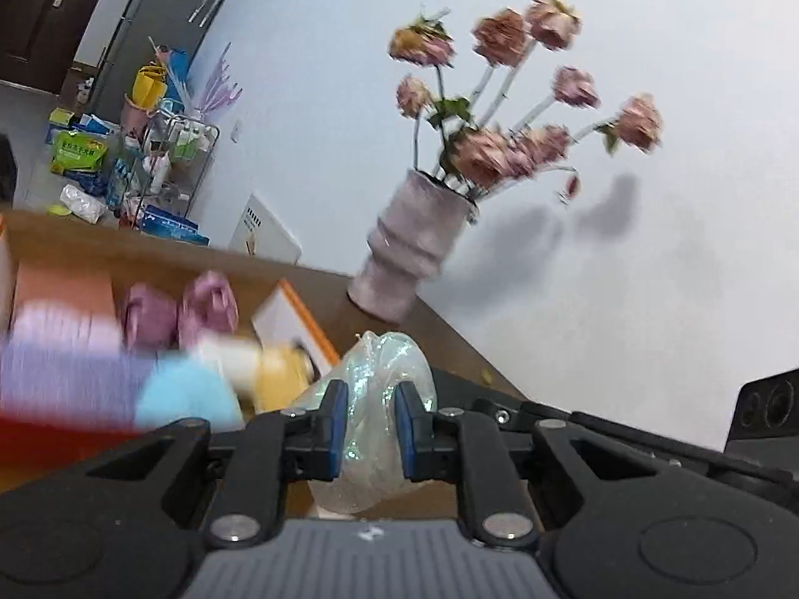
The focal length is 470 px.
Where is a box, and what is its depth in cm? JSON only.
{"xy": [19, 239], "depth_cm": 33.7}
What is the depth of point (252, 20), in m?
1.986
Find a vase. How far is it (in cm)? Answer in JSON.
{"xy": [415, 233], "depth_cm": 70.3}
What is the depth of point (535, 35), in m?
0.520
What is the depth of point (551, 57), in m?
0.826
